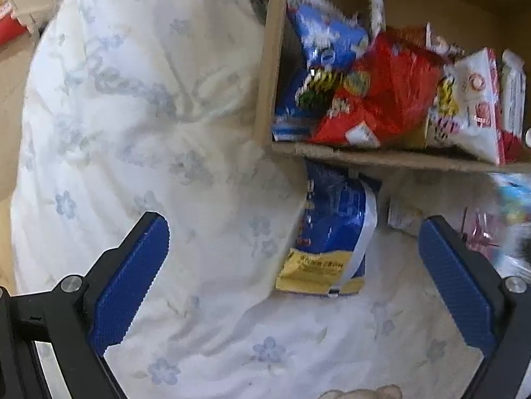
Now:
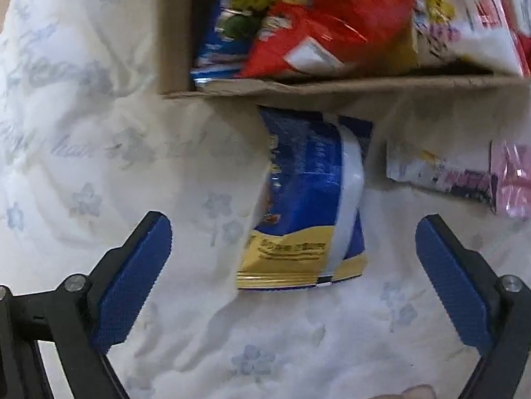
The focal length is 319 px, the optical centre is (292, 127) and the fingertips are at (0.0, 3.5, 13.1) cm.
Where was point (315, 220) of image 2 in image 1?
[340, 246]
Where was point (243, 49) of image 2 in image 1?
[309, 116]
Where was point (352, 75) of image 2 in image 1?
[381, 149]
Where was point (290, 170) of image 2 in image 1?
[326, 209]
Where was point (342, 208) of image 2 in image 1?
[359, 241]
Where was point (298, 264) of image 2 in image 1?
[322, 276]
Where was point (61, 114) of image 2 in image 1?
[130, 126]
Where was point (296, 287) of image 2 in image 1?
[314, 294]
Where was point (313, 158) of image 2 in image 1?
[345, 203]
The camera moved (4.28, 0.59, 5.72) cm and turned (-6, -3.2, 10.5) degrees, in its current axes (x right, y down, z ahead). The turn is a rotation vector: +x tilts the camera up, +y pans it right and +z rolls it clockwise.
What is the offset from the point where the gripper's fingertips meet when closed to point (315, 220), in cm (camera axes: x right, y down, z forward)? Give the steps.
In image 1: (340, 246)
Lens distortion: too large to triangulate
Estimated depth ≈ 13.9 cm
Right of the camera = (x - centre x) · depth / focal length = (315 - 292) · 13.9 / 319 = 1.0 cm
Down from the camera = (y - centre y) · depth / focal length = (220 - 127) · 13.9 / 319 = 4.1 cm
Offset = (right, down, depth) - fingertips = (1.0, 4.1, 13.9) - (0.0, 3.5, 13.1) = (1.0, 0.6, 0.8) cm
Would closing now pinch that exact spot? maybe
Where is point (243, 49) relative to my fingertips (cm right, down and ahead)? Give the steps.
In image 1: (309, 116)
Lens distortion: small
Without the rotation = (309, 116) rotated by (6, 3.2, -10.5) degrees = (322, 78)
Disparity in x = 322 - 243 = 79 px
Pixels from centre = 322 - 292 = 30 px
Depth = (focal length · move right - pixels from centre · move ahead) / disparity = (319 · 4.28 - 30 · 5.72) / 79 = (1365.32 - 171.6) / 79 = 1193.72 / 79 = 15.1 cm
Right of the camera = (x - centre x) · depth / focal length = (243 - 292) · 15.1 / 319 = -2.3 cm
Down from the camera = (y - centre y) · depth / focal length = (49 - 127) · 15.1 / 319 = -3.7 cm
Offset = (right, down, depth) - fingertips = (-2.3, -3.7, 15.1) - (0.0, 3.5, 13.1) = (-2.3, -7.2, 2.0) cm
Would closing now pinch that exact spot? no
